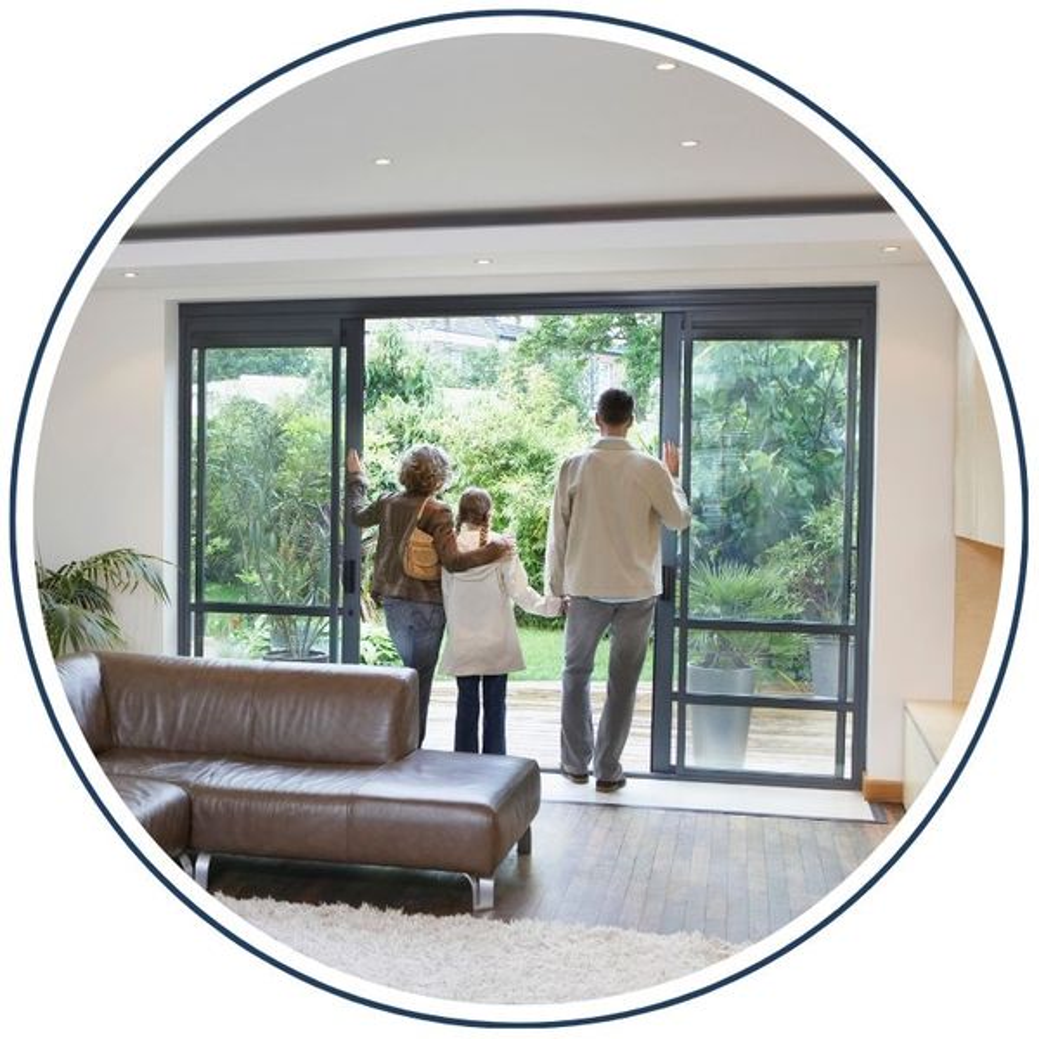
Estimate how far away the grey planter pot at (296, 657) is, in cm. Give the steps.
Endpoints: (264, 654), (329, 656)
Real span: about 31.1 cm
Span in the image = sqrt((329 - 264)^2 + (656 - 654)^2) = 65 px
Focal length: about 1270 px
Distance = focal length * real span / span in the image = 1270 * 31.1 / 65 = 607.6 cm
